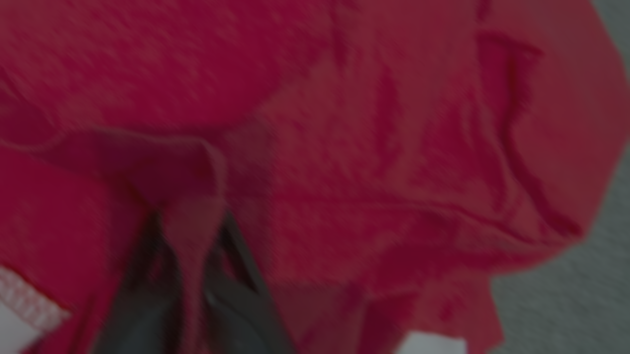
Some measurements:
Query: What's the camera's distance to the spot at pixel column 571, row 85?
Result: About 141 mm.
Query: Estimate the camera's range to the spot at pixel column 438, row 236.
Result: About 137 mm.
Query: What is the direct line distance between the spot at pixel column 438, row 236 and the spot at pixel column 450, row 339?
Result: About 31 mm.
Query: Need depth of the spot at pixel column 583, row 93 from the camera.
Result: About 144 mm.
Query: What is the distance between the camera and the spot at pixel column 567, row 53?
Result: About 145 mm.
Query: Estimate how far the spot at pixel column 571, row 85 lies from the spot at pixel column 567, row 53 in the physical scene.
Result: About 11 mm.
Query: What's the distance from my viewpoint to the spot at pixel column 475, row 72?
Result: About 136 mm.
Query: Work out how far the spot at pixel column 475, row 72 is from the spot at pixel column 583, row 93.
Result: About 30 mm.
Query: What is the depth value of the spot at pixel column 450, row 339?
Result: About 148 mm.
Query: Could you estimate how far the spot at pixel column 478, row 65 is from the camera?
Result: About 138 mm.
